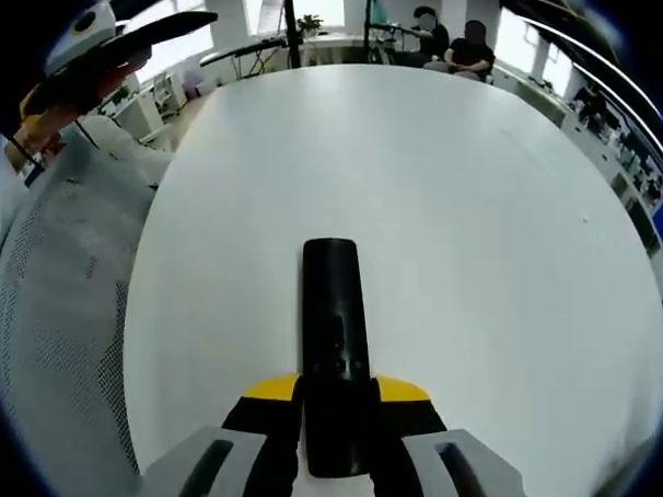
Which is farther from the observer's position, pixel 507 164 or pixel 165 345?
pixel 507 164

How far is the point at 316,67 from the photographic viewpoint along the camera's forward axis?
1.707ft

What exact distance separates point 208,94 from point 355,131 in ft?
13.125

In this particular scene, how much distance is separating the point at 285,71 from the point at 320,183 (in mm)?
552

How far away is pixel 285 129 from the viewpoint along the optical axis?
0.925 ft

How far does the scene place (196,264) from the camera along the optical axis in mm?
171

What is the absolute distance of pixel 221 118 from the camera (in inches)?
13.22

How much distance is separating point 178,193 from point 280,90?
1.061 feet

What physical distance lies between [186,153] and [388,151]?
285 millimetres

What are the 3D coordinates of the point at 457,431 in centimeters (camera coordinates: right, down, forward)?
(4.1, 5.8, 4.8)

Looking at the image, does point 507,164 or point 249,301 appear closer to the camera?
point 249,301

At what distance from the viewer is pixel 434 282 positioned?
0.155m

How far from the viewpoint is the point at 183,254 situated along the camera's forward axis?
0.581 feet

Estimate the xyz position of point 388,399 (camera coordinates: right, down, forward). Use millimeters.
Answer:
(23, 59, 75)

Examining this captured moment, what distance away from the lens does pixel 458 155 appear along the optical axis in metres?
0.244

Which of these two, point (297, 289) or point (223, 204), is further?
point (223, 204)

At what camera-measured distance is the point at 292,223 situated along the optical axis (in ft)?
0.618
